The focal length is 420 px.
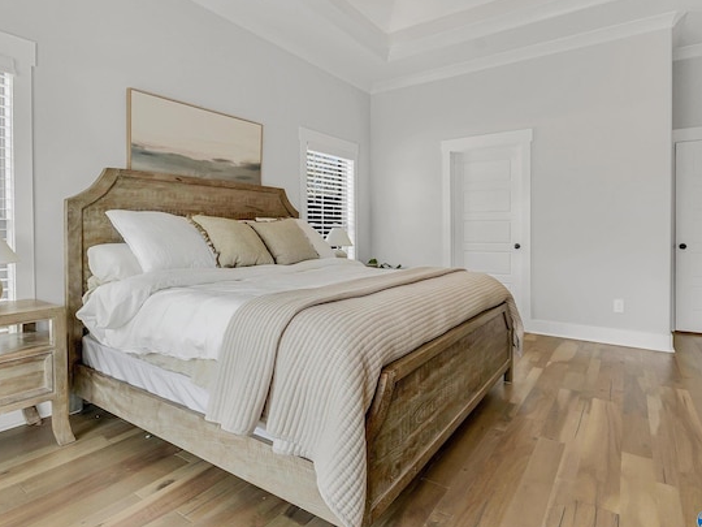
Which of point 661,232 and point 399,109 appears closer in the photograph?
point 661,232

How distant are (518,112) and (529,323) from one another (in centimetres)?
217

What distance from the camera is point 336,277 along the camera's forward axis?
7.94ft

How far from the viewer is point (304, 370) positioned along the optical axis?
131 centimetres

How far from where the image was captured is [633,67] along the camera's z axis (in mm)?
3658

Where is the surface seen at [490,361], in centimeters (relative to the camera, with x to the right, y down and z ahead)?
(83, 58, 246)

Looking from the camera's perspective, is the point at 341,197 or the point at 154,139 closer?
the point at 154,139

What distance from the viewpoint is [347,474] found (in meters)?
1.20

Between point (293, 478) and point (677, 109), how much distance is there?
16.2 feet

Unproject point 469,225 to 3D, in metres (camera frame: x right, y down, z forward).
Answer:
(1.35, -0.43, 4.72)

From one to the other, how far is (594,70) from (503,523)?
3988 millimetres

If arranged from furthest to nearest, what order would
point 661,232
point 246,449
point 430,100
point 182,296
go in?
1. point 430,100
2. point 661,232
3. point 182,296
4. point 246,449

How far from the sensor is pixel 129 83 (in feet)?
9.21

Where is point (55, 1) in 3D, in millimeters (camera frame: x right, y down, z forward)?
(-1694, -1499, 2429)

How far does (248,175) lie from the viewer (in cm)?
365

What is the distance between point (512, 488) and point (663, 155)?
332 cm

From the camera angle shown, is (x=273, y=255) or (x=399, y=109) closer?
(x=273, y=255)

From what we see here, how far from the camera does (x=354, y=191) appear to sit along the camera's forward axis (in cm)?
507

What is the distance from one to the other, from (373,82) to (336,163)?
46.3 inches

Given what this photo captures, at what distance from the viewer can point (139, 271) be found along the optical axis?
7.78 ft

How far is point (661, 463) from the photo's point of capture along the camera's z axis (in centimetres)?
185

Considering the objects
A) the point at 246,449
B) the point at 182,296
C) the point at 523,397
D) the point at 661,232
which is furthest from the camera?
the point at 661,232

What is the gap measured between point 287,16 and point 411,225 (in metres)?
2.56
